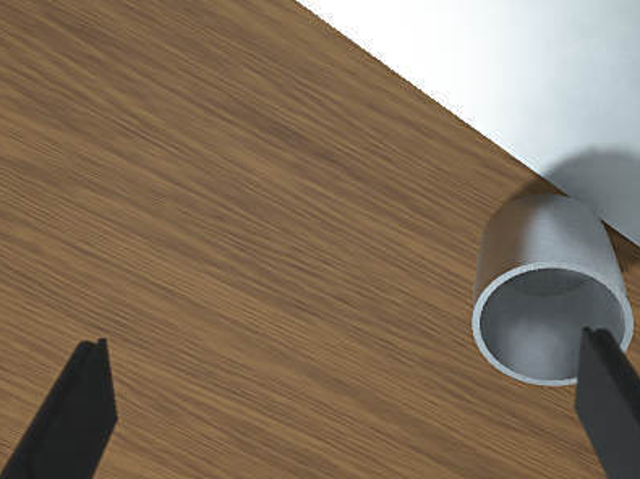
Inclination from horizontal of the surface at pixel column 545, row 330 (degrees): 88
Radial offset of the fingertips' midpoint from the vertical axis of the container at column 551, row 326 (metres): 0.145
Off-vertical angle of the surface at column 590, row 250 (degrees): 1
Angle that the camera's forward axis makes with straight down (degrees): 35
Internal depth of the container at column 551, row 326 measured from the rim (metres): 0.062
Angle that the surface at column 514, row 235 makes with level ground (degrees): 88
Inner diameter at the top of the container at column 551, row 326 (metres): 0.063
